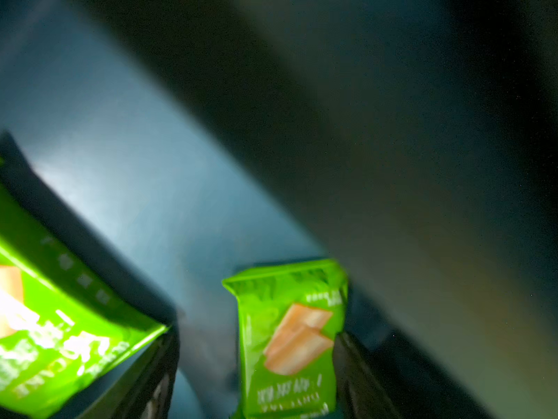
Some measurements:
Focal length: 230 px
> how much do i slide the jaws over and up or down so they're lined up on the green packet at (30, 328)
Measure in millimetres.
75mm to the left, 20mm up
